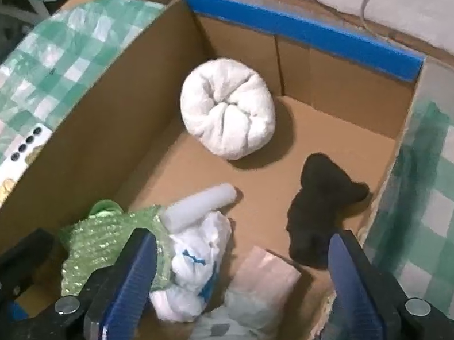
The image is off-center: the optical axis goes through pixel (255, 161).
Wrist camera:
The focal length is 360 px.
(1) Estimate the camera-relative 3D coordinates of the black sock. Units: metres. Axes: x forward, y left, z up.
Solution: (0.257, -0.057, -0.046)
